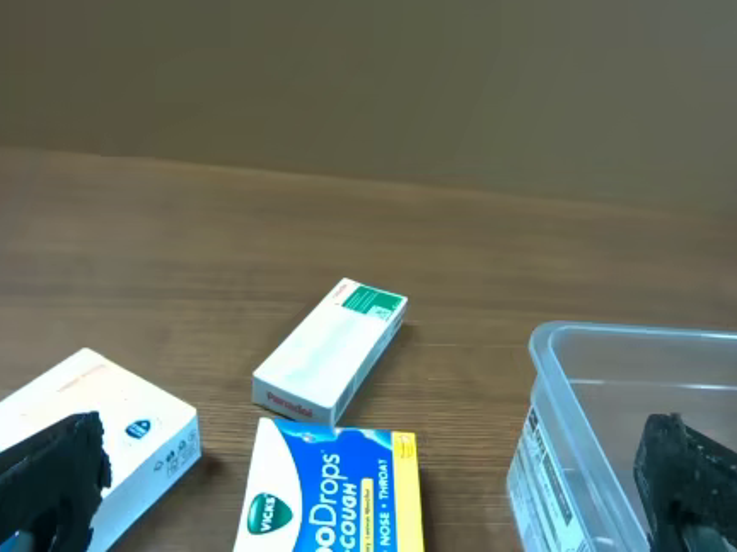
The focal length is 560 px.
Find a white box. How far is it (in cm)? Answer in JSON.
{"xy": [307, 380], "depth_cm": 30.5}
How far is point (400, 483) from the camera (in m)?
0.249
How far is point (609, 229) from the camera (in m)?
0.594
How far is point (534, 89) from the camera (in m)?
0.578
